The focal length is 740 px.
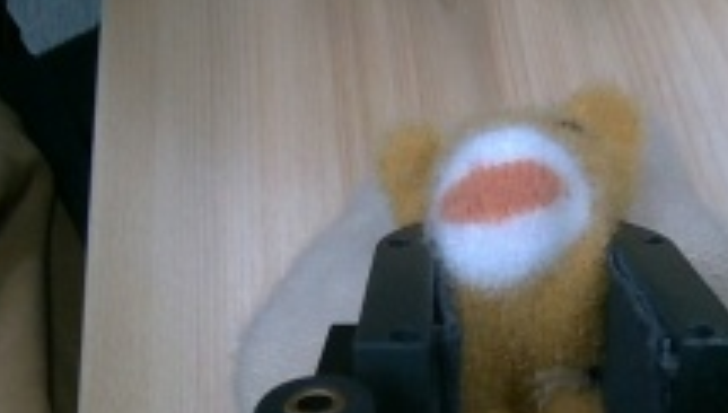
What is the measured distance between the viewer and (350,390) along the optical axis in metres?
0.071

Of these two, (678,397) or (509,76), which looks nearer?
(678,397)

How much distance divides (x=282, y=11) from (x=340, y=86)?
0.039 meters

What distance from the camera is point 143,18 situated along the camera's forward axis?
275mm

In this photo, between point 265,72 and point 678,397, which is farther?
point 265,72

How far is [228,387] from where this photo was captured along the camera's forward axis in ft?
0.693

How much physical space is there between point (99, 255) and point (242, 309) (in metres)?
0.051

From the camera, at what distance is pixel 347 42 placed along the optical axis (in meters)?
0.252

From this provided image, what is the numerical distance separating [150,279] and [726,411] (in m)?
0.191

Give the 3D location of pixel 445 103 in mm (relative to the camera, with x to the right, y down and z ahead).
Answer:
(26, -33, 234)

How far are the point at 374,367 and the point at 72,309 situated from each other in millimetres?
236

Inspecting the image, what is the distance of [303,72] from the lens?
25.0 centimetres

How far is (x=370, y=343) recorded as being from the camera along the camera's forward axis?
7.3 cm

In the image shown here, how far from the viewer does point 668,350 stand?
68 mm

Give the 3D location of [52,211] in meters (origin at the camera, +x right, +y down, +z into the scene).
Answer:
(-0.126, 0.002, 0.318)

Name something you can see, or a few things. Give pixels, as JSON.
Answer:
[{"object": "small tan plush toy", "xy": [512, 208]}]

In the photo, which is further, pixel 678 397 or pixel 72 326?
pixel 72 326

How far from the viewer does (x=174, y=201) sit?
0.241m
